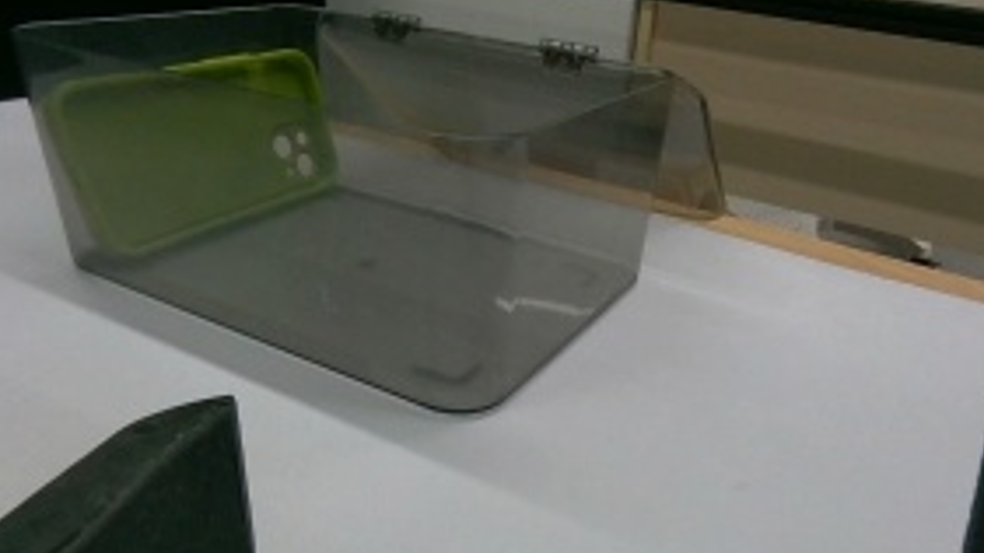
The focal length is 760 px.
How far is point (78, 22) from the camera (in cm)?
31.4
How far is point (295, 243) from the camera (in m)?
0.265
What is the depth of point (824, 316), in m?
0.367
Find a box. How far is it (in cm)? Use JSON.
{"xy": [369, 187], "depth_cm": 23.8}
